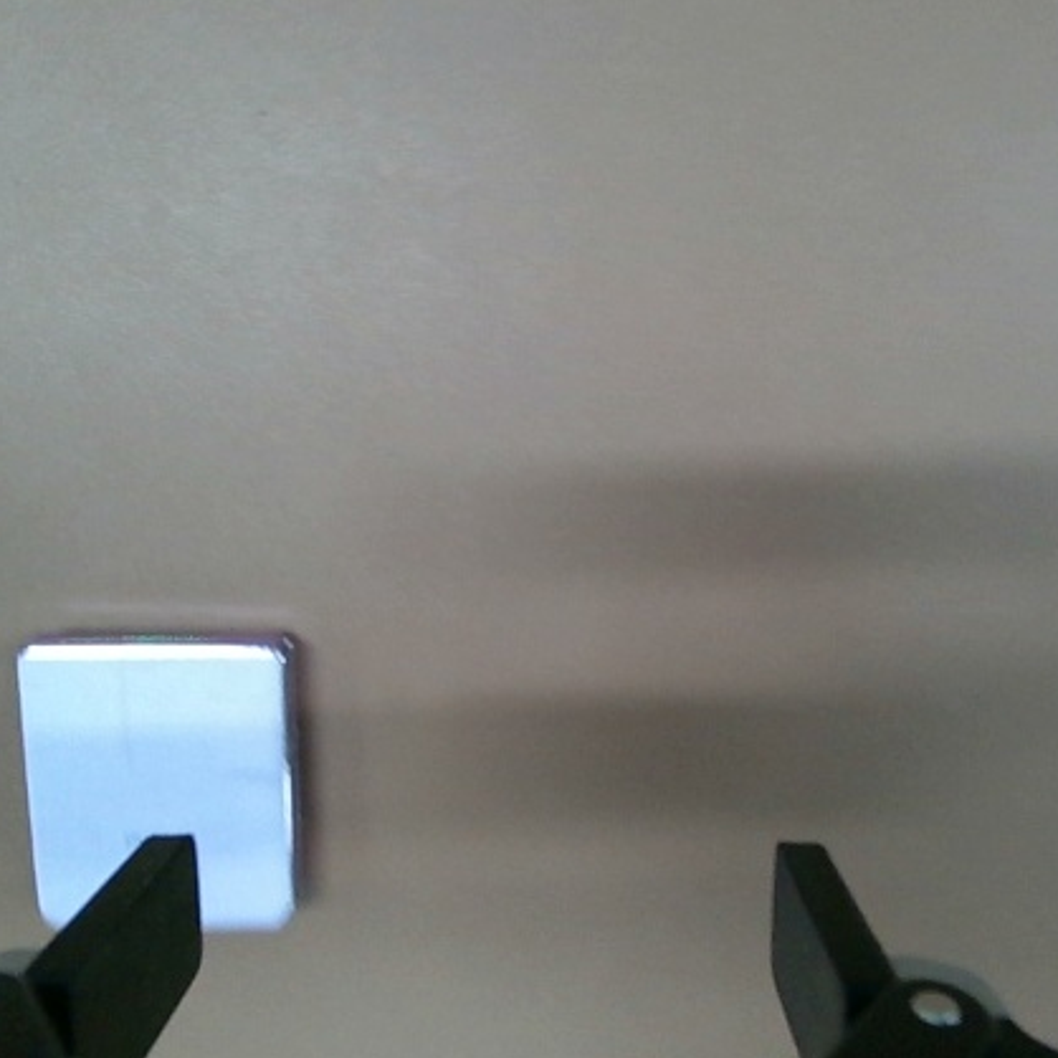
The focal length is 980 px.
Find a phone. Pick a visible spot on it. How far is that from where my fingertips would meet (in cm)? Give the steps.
Where the fingertips would meet: pixel (496, 866), depth: about 16.4 cm
Phone: pixel (155, 773), depth: about 27.4 cm
Ahead = object depth - fingertip depth = 27.4 - 16.4 = 11.0 cm
Right of the fingertips: about -10.3 cm
Down from the fingertips: about 1.4 cm
Straight-line distance = sqrt(ahead^2 + right^2 + down^2) = sqrt(11.0^2 + (-10.3)^2 + 1.4^2) = 15.1 cm
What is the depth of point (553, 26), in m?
0.257
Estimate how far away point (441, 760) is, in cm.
29.0
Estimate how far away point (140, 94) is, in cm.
26.0
